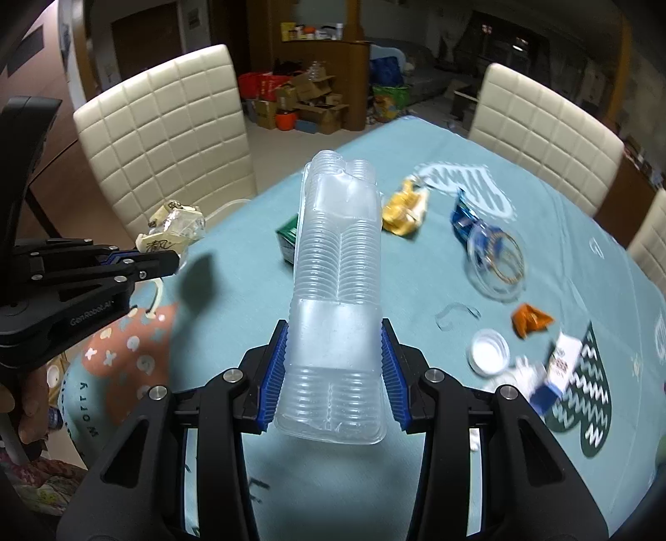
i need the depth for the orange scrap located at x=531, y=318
19.3cm
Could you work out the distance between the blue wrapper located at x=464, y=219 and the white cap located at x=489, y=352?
14.8cm
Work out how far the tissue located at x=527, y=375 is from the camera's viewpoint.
14.8cm
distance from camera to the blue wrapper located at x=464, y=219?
25.8cm
